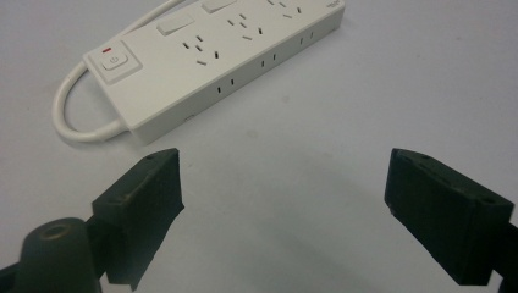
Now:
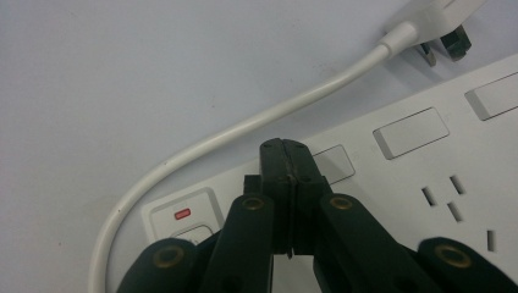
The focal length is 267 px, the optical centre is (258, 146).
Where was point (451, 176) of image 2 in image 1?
[239, 13]
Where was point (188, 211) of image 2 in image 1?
[110, 49]
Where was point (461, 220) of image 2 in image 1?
[245, 26]
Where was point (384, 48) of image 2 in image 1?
out of view
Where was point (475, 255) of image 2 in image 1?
on the gripper
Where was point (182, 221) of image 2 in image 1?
[107, 53]
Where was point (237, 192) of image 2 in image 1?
[136, 37]
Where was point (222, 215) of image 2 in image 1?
[129, 47]
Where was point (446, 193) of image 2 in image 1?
[237, 19]
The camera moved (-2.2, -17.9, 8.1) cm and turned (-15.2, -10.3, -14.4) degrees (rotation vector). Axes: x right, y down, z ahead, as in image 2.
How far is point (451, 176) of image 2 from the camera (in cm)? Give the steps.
In image 1: (239, 13)
Lens distortion: small
With the camera's turn undone = (239, 13) rotated by (15.2, 10.3, 14.4) degrees = (339, -89)
Disparity in y = -89 - 176 = -265 px
Pixels from centre = -89 - 146 = -235 px
Depth = (focal length * move down - pixels from centre * move ahead) / disparity = (267 * (-17.9) - (-235) * 8.1) / (-265) = (-4779.3 - (-1903.5)) / (-265) = -2875.8 / (-265) = 10.9 cm
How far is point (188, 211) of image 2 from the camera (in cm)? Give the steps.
In image 1: (110, 49)
Lens distortion: small
With the camera's turn undone = (110, 49) rotated by (15.2, 10.3, 14.4) degrees = (189, -63)
Disparity in y = -63 - 211 = -274 px
Pixels from centre = -63 - 146 = -209 px
Depth = (focal length * move down - pixels from centre * move ahead) / disparity = (267 * (-17.9) - (-209) * 8.1) / (-274) = (-4779.3 - (-1692.9)) / (-274) = -3086.4 / (-274) = 11.3 cm
